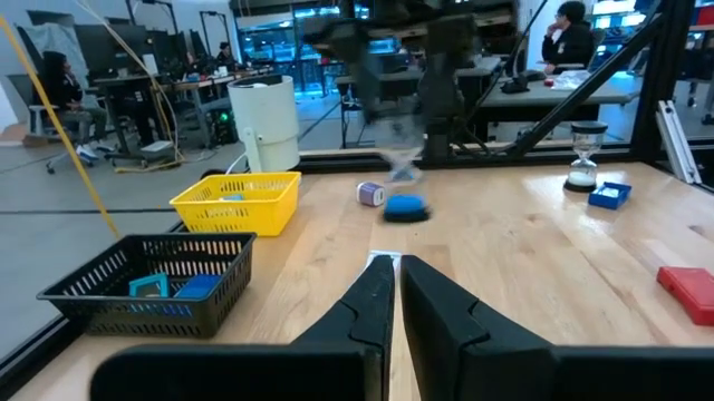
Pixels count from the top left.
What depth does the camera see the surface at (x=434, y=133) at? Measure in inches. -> 26.3
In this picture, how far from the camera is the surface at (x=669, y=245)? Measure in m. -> 0.390
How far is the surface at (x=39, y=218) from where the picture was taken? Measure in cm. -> 283.9
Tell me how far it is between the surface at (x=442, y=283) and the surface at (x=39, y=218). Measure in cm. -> 376.5
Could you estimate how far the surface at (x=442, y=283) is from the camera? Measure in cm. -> 8.3
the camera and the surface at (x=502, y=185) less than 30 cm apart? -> nope
